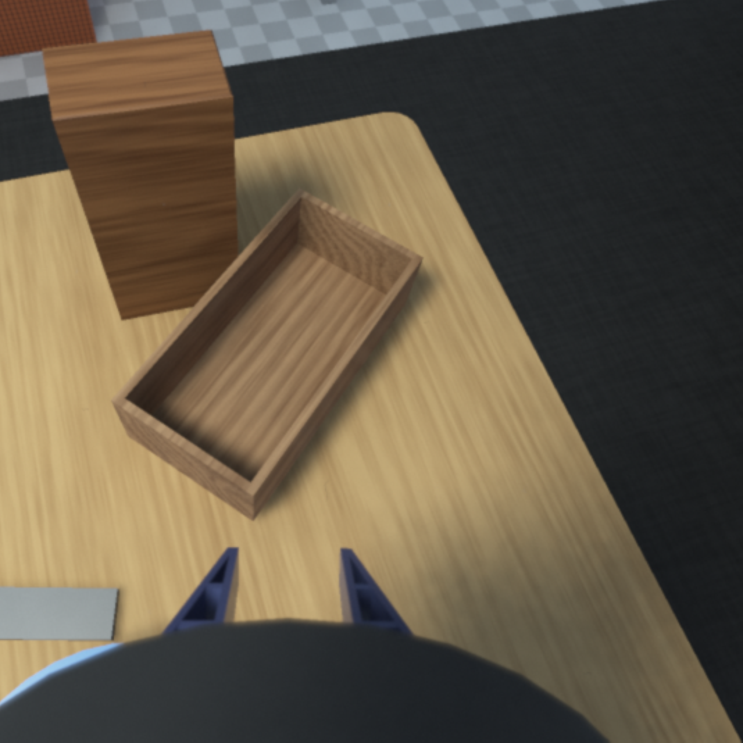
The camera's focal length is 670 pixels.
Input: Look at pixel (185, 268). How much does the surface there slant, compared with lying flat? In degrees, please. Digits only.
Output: 90
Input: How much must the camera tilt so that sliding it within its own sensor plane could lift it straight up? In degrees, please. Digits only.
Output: 62
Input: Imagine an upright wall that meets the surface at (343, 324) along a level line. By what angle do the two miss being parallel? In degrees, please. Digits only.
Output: 90
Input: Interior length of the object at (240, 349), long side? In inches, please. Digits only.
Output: 5.3
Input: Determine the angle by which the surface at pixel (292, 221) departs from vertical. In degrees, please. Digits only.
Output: 1
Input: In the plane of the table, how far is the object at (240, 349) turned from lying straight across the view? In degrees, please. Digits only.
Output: 59
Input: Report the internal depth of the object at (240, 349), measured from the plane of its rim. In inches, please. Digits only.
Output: 1.5
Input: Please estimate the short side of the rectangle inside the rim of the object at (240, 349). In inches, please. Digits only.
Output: 2.6
